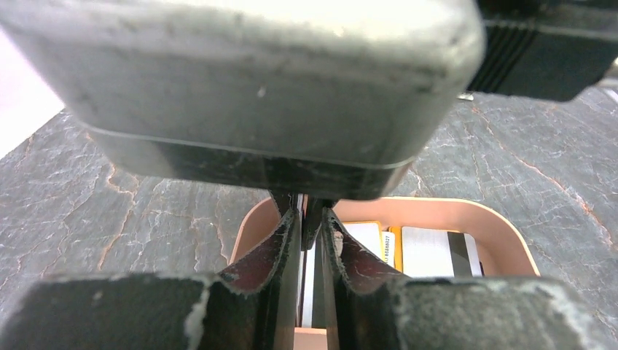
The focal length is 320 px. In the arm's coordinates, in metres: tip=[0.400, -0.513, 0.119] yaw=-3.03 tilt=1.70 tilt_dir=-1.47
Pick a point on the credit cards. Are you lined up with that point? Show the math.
Credit cards: pixel (430, 251)
Spot straight below the gripper: (321, 310)
Error right in the picture ≈ 0.084 m
Error up in the picture ≈ 0.037 m
Picture right, in the arm's axes = (cos(yaw), sin(yaw)) = (cos(-3.03), sin(-3.03)) = (-0.994, -0.111)
Picture up, in the arm's axes = (-sin(yaw), cos(yaw)) = (0.111, -0.994)
Move = error right × picture right + error up × picture up = 0.084 × (-0.994, -0.111) + 0.037 × (0.111, -0.994) = (-0.079, -0.046) m
Target = tip + move = (0.400, -0.513) + (-0.079, -0.046) = (0.321, -0.559) m
Distance to move = √((-0.079)² + (-0.046)²) = 0.091 m
Lined up (within 0.02 m)? 0.091 ≥ 0.02, so no
